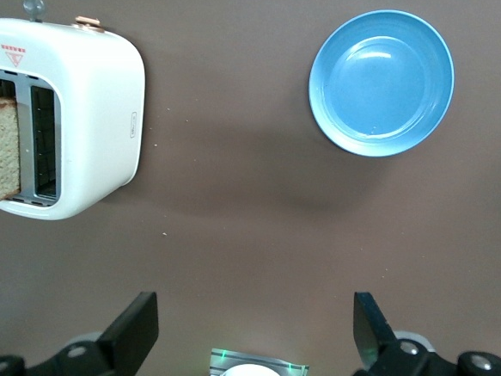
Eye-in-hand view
Q1. In the picture, would the blue plate at x=382, y=75 be moved right or left to get to the toaster?
A1. Left

Q2. For a robot that picked up the bread slice, which way would it carry it to reach the blue plate at x=382, y=75, left or right in the frame?
A2. Right

Q3. On screen, relative to the blue plate at x=382, y=75, is the bread slice up or down?
A3. Down

Q4. The toaster is the goal: which vertical direction on screen gets the bread slice there?
A4. Up

